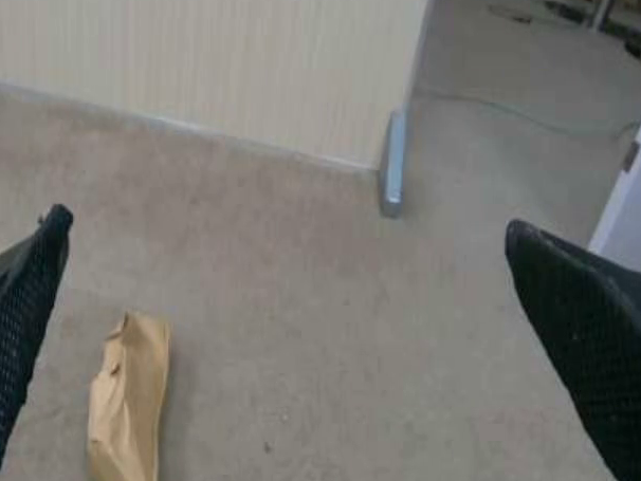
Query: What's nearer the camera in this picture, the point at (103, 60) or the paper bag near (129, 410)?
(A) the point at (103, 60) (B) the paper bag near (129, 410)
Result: B
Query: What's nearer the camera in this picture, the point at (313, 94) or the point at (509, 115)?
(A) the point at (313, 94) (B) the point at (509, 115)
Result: A
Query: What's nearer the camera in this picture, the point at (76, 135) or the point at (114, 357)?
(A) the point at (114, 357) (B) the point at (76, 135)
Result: A
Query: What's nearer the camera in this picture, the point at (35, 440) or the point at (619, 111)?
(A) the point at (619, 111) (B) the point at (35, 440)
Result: B
